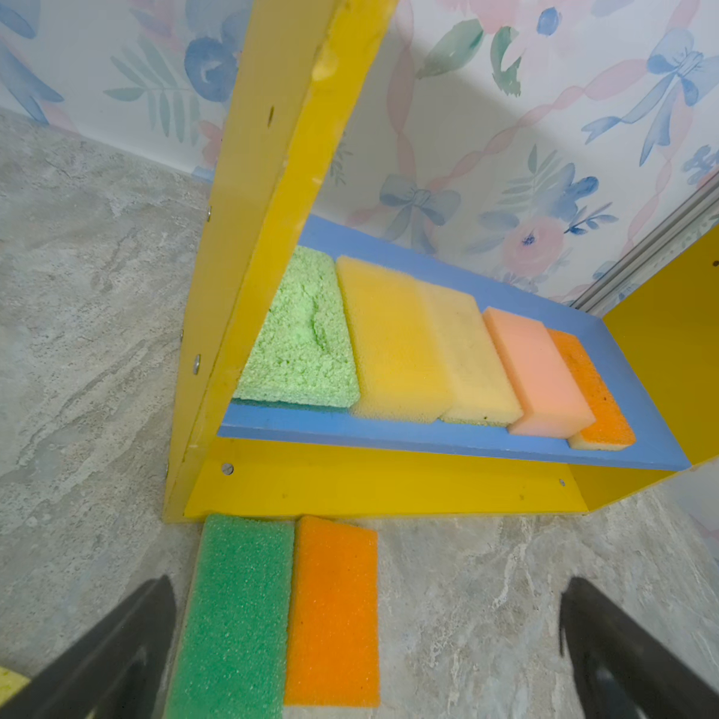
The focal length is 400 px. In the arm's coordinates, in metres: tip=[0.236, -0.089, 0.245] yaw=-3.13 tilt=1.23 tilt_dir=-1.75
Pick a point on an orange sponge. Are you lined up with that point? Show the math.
Orange sponge: pixel (334, 625)
Spot straight below the gripper: (196, 691)
Offset right in the picture ≈ 0.087 m
Offset up in the picture ≈ 0.039 m
Picture right, in the arm's axes = (cos(yaw), sin(yaw)) = (cos(-3.13), sin(-3.13)) = (-1.000, -0.012)
Picture up, in the arm's axes = (-sin(yaw), cos(yaw)) = (0.012, -1.000)
Move = offset right · picture right + offset up · picture up = 0.087 · (-1.000, -0.012) + 0.039 · (0.012, -1.000) = (-0.087, -0.040) m
Target = tip + move = (0.236, -0.089) + (-0.087, -0.040) = (0.149, -0.129) m
Length of the move = √((-0.087)² + (-0.040)²) = 0.096 m
Lined up (within 0.02 m)? 0.096 ≥ 0.02, so no
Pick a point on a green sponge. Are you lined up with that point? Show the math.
Green sponge: pixel (301, 365)
Spot straight below the gripper: (196, 691)
Offset right in the picture ≈ -0.001 m
Offset up in the picture ≈ 0.126 m
Picture right, in the arm's axes = (cos(yaw), sin(yaw)) = (cos(-3.13), sin(-3.13)) = (-1.000, -0.012)
Picture up, in the arm's axes = (-sin(yaw), cos(yaw)) = (0.012, -1.000)
Move = offset right · picture right + offset up · picture up = -0.001 · (-1.000, -0.012) + 0.126 · (0.012, -1.000) = (0.003, -0.126) m
Target = tip + move = (0.236, -0.089) + (0.003, -0.126) = (0.239, -0.215) m
Length of the move = √(0.003² + (-0.126)²) = 0.126 m
Lined up (within 0.02 m)? 0.126 ≥ 0.02, so no
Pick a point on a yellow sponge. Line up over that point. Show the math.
Yellow sponge: pixel (405, 387)
Spot straight below the gripper: (196, 691)
Offset right in the picture ≈ 0.064 m
Offset up in the picture ≈ 0.130 m
Picture right, in the arm's axes = (cos(yaw), sin(yaw)) = (cos(-3.13), sin(-3.13)) = (-1.000, -0.012)
Picture up, in the arm's axes = (-sin(yaw), cos(yaw)) = (0.012, -1.000)
Move = offset right · picture right + offset up · picture up = 0.064 · (-1.000, -0.012) + 0.130 · (0.012, -1.000) = (-0.062, -0.131) m
Target = tip + move = (0.236, -0.089) + (-0.062, -0.131) = (0.174, -0.220) m
Length of the move = √((-0.062)² + (-0.131)²) = 0.145 m
Lined up to begin with (within 0.02 m)? 0.145 ≥ 0.02, so no
